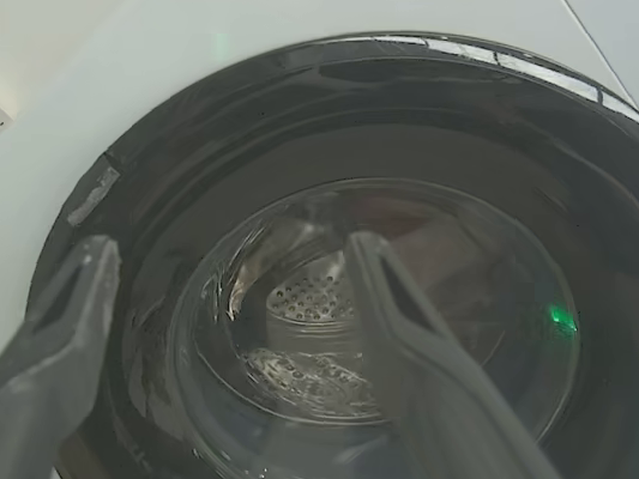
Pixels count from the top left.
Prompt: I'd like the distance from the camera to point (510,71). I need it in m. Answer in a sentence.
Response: The estimated depth of point (510,71) from the camera is 0.345 metres.

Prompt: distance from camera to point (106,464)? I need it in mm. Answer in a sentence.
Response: The distance from the camera to point (106,464) is 460 millimetres.

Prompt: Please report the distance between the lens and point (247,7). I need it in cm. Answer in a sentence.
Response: Relative to the camera, point (247,7) sits at a depth of 33.8 centimetres.

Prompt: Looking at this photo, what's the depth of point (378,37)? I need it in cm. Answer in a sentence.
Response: Looking through the camera, point (378,37) is about 33.1 centimetres away.

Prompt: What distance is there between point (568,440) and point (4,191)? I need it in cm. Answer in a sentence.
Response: Point (568,440) and point (4,191) sit about 45.4 centimetres from each other.

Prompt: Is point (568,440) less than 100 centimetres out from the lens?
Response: yes

